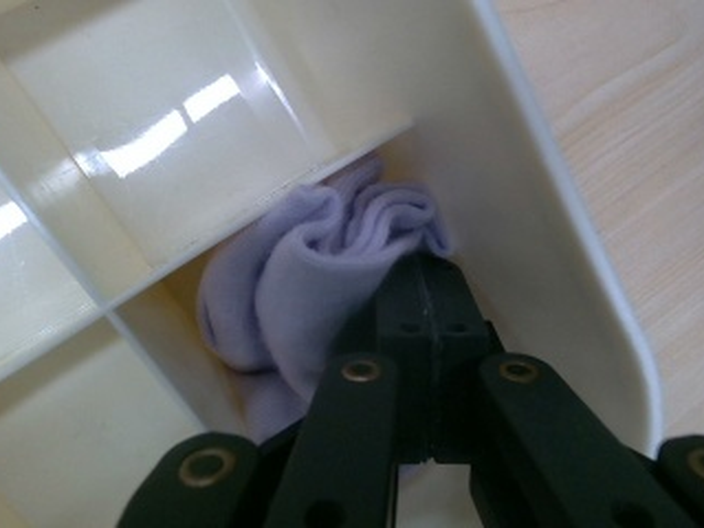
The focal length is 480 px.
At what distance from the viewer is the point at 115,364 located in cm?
11.6

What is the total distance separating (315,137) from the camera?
124mm

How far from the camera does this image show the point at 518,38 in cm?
13.9

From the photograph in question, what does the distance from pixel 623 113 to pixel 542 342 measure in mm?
116

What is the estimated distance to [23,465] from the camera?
11.3cm

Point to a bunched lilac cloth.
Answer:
[309, 273]

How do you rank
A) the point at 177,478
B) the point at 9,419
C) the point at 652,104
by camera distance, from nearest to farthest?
the point at 177,478, the point at 9,419, the point at 652,104

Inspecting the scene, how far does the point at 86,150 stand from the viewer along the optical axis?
11.0cm

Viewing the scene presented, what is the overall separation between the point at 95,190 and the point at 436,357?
0.087 metres

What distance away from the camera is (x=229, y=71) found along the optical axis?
11.7 centimetres

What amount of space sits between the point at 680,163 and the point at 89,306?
0.187 meters

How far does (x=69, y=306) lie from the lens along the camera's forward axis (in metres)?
0.112

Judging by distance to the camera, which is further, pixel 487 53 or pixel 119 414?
pixel 119 414

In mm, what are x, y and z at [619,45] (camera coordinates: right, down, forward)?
(86, -70, 149)

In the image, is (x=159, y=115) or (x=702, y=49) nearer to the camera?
(x=159, y=115)

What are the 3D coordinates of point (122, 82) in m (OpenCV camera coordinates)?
(-0.053, -0.042, 0.111)

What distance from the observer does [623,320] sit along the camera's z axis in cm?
6.2

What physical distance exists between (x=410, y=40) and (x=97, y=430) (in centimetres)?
11.1
